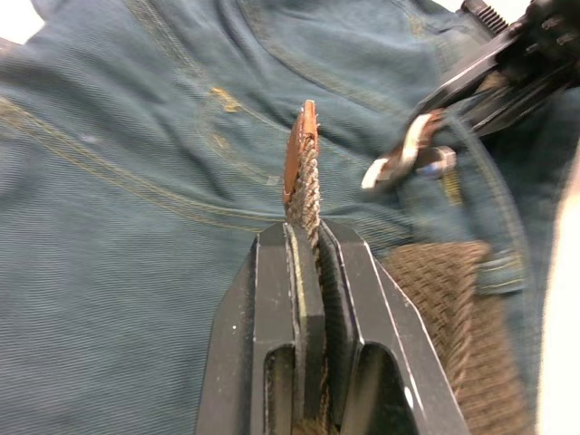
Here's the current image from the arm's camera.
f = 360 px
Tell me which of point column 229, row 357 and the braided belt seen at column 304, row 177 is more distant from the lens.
The braided belt seen at column 304, row 177.

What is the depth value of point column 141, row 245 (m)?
0.158 m.

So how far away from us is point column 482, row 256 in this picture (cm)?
14.3 cm.

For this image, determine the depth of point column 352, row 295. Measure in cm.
6.2 cm.

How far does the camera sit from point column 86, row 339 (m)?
0.133 m.

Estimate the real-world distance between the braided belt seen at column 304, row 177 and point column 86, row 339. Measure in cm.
10.6 cm.

